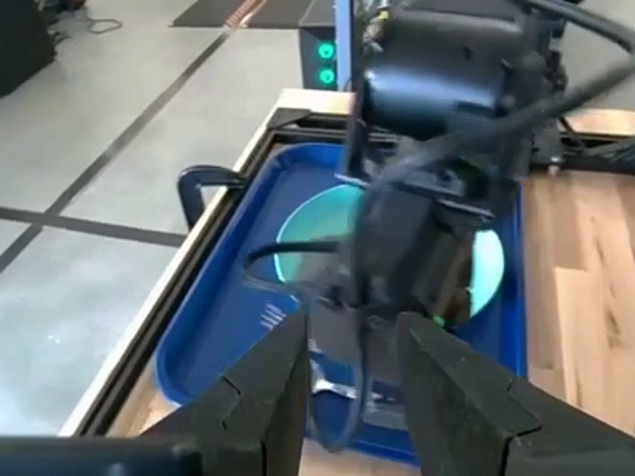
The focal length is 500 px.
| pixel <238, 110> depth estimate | 108.0 inches. |
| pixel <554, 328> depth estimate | 20.4 inches. |
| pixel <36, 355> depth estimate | 62.7 inches. |
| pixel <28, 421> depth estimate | 55.7 inches. |
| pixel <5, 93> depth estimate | 121.5 inches. |
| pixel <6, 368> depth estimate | 61.4 inches. |
